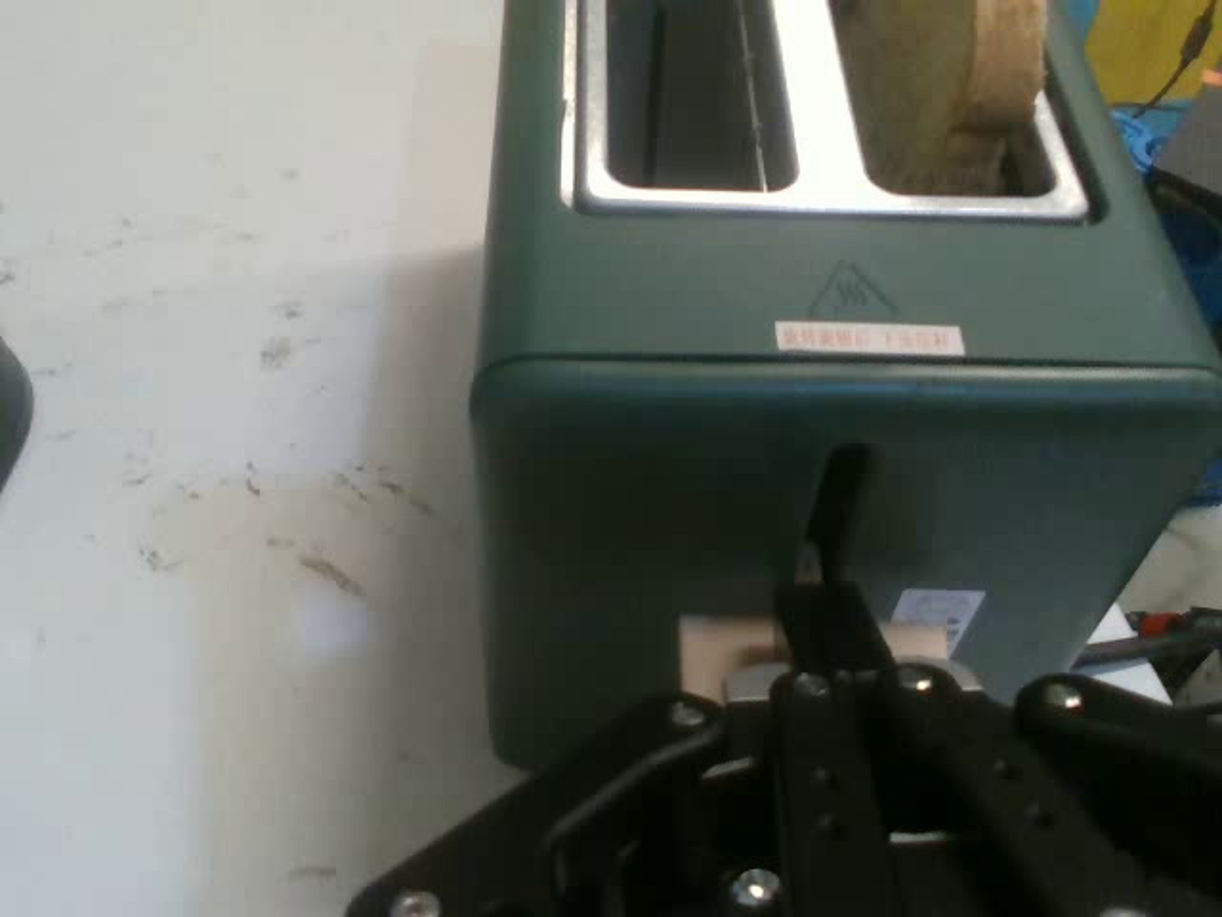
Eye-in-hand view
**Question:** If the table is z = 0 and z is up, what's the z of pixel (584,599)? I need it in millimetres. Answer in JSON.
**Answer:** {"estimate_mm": 95}

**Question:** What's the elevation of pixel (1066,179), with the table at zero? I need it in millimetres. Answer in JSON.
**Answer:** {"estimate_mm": 156}

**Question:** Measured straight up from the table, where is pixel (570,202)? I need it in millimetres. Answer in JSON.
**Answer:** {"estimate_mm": 156}

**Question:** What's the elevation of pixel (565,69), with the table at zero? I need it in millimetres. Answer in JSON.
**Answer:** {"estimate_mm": 156}

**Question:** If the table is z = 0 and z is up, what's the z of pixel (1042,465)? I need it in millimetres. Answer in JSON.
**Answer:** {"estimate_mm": 138}

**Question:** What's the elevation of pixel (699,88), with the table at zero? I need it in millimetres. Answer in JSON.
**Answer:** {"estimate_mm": 98}

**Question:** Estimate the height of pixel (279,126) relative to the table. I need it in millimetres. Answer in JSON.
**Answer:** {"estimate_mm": 0}

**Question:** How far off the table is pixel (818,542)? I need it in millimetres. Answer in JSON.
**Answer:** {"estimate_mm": 111}

